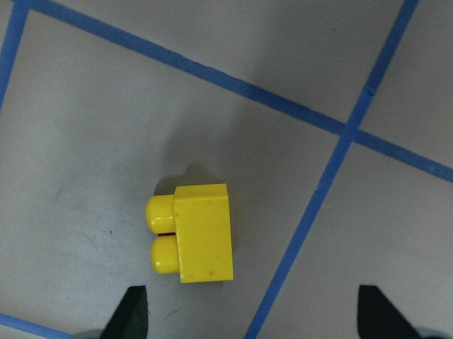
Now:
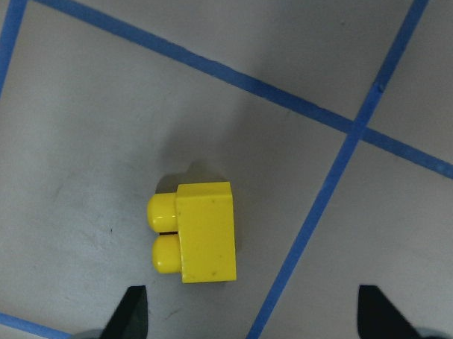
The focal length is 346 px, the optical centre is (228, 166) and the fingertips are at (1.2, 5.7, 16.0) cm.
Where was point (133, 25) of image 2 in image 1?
[131, 33]
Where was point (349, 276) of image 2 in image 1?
[346, 276]
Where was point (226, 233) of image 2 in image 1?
[222, 232]
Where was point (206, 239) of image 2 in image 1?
[203, 237]
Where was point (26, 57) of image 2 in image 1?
[27, 65]
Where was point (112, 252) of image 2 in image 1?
[112, 253]
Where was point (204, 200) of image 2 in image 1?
[201, 202]
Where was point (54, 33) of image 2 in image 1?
[53, 41]
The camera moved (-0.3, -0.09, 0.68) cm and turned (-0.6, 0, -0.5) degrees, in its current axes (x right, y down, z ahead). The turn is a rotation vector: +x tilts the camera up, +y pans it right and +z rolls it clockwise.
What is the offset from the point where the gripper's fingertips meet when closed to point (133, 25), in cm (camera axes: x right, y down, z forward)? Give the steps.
Same point in image 1: (131, 33)
Lens distortion: small
Without the rotation = (131, 33) rotated by (0.6, 0, 0.5) degrees = (132, 28)
Shift in y = 28 - 25 = 3 px, too small to triangulate
Estimated depth: about 22.4 cm
Right of the camera = (x - centre x) * depth / focal length = (133 - 228) * 22.4 / 346 = -6.2 cm
Down from the camera = (y - centre y) * depth / focal length = (25 - 166) * 22.4 / 346 = -9.1 cm
From the fingertips = (right, down, depth) - fingertips = (-6.2, -9.1, 22.4) - (1.2, 5.7, 16.0) = (-7.4, -14.8, 6.4) cm
Would closing now pinch that exact spot? no
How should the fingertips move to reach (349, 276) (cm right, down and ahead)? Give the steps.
Same point in image 1: (346, 276)
Lens distortion: small
Without the rotation = (346, 276) rotated by (0.6, 0, 0.5) degrees = (345, 273)
Shift in x = 345 - 349 = -4 px, too small to triangulate
Estimated depth: about 27.9 cm
Right of the camera = (x - centre x) * depth / focal length = (349 - 228) * 27.9 / 346 = 9.8 cm
Down from the camera = (y - centre y) * depth / focal length = (276 - 166) * 27.9 / 346 = 8.9 cm
From the fingertips = (right, down, depth) - fingertips = (9.8, 8.9, 27.9) - (1.2, 5.7, 16.0) = (8.6, 3.2, 11.9) cm
Would closing now pinch that exact spot? no
